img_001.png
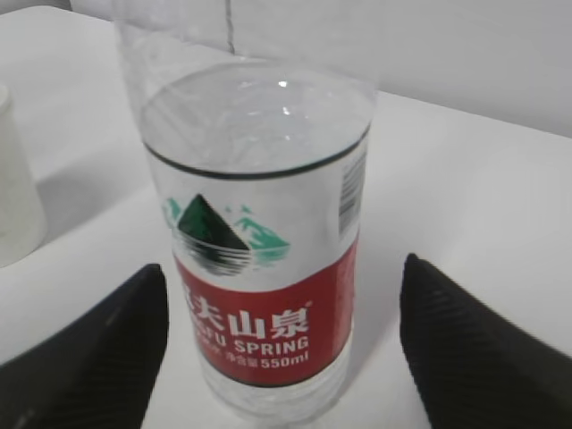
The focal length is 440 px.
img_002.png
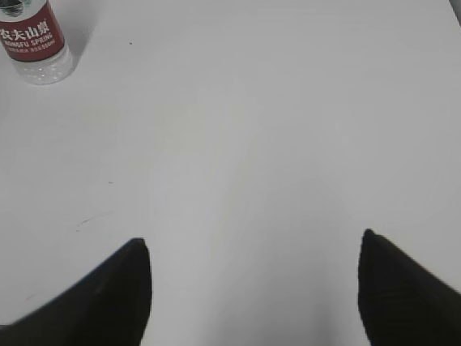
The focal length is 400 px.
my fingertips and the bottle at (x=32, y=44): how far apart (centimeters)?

About 39.2 cm.

